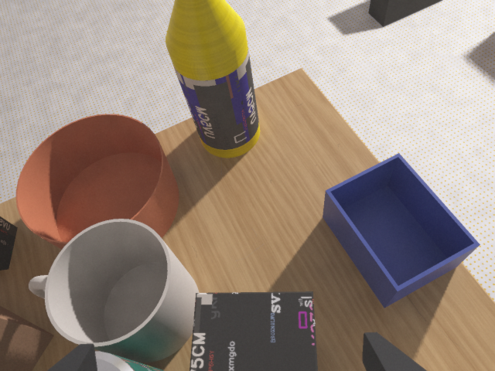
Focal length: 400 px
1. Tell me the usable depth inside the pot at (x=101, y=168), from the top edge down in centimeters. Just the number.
6.0
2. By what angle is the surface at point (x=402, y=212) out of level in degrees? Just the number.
1
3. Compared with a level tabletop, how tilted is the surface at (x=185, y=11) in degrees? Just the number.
62
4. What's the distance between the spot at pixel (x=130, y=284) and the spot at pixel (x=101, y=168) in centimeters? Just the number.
13.7
